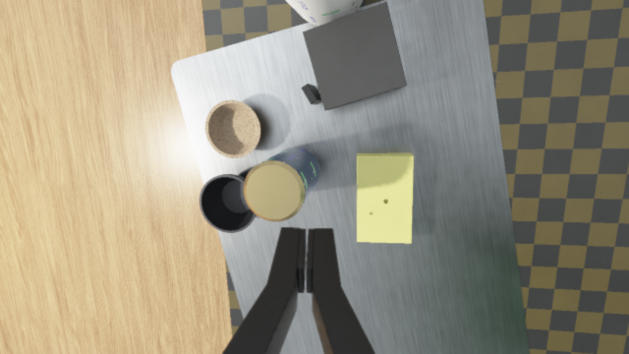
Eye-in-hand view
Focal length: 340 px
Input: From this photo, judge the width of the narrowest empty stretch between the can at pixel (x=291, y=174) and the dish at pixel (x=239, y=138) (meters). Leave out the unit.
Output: 0.026
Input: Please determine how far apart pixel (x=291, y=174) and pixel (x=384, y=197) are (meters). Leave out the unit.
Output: 0.146
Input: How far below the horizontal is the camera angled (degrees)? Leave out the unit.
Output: 75
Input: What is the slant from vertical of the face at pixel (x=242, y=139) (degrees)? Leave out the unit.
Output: 89
